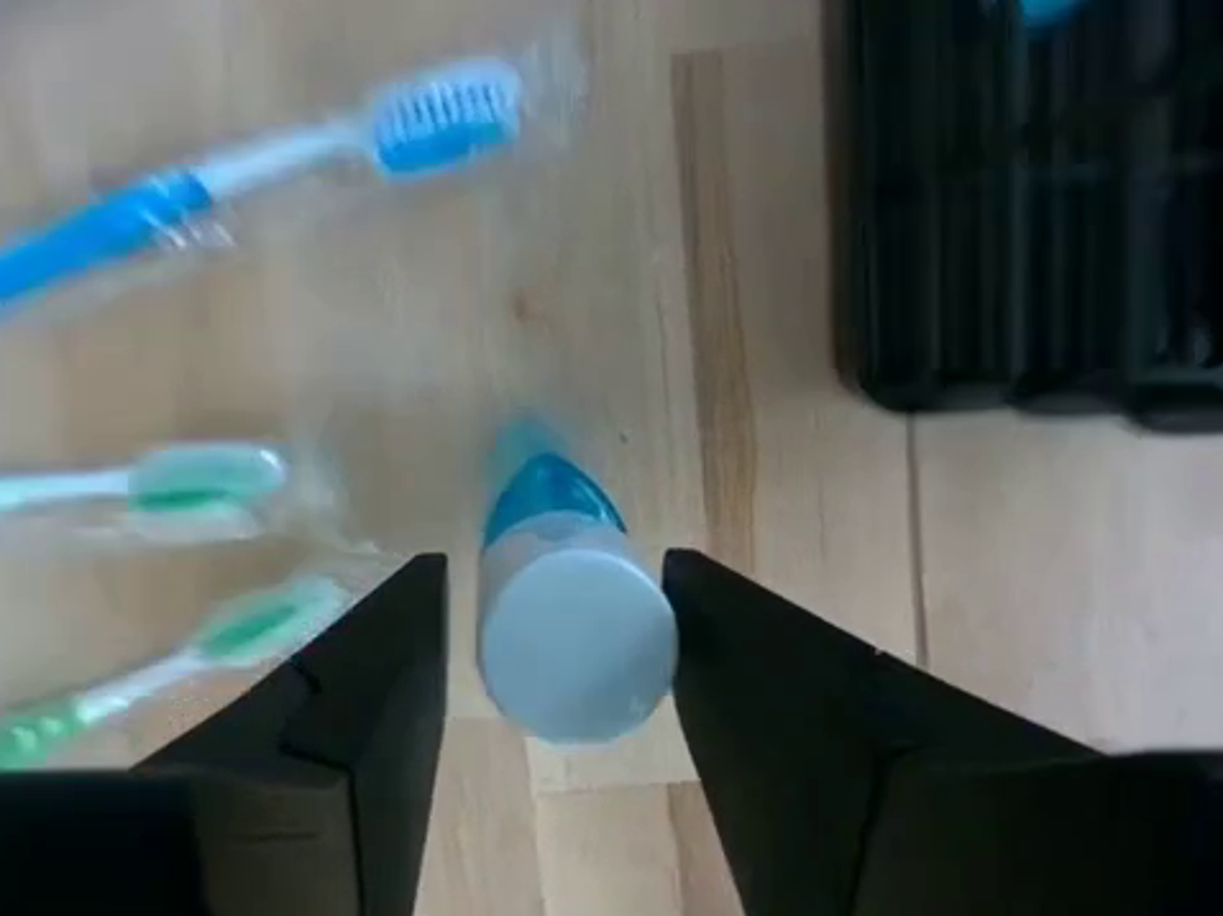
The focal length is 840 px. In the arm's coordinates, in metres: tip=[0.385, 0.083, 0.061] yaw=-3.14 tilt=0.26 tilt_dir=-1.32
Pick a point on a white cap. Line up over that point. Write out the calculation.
White cap: at (571, 638)
Where the gripper would land: (572, 595)
Gap right in the image ≈ -0.001 m
Gap up in the image ≈ 0.002 m
Image right, in the arm's axes = (cos(yaw), sin(yaw)) = (cos(-3.14), sin(-3.14)) = (-1.000, -0.002)
Image up, in the arm's axes = (-sin(yaw), cos(yaw)) = (0.002, -1.000)
Move = gap right × image right + gap up × image up = -0.001 × (-1.000, -0.002) + 0.002 × (0.002, -1.000) = (0.001, -0.002) m
Target = tip + move = (0.385, 0.083) + (0.001, -0.002) = (0.386, 0.081) m
Length of the move = √(0.001² + (-0.002)²) = 0.002 m
Lined up already (within 0.02 m)? 0.002 < 0.02, so yes
